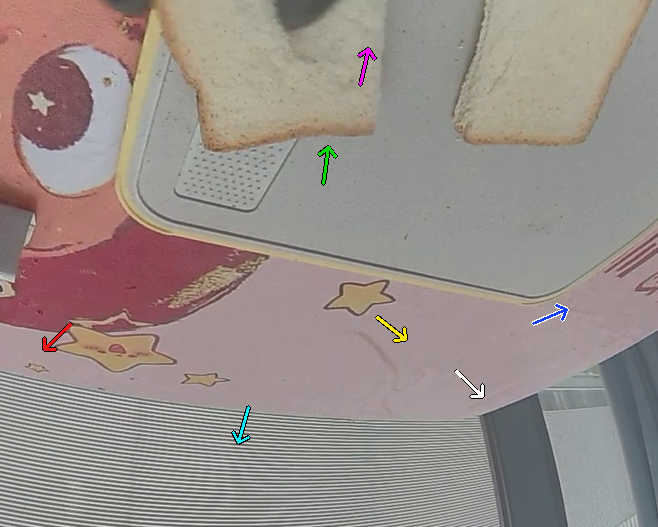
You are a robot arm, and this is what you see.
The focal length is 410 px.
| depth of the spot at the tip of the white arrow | 0.48 m |
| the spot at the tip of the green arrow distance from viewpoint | 0.13 m |
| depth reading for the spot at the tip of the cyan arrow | 0.83 m |
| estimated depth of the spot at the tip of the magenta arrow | 0.09 m |
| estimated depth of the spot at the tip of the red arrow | 0.25 m |
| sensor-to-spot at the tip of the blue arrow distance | 0.29 m |
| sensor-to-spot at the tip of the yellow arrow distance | 0.29 m |
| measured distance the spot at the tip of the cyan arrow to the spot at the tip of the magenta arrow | 0.88 m |
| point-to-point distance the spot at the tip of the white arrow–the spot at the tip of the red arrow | 0.45 m |
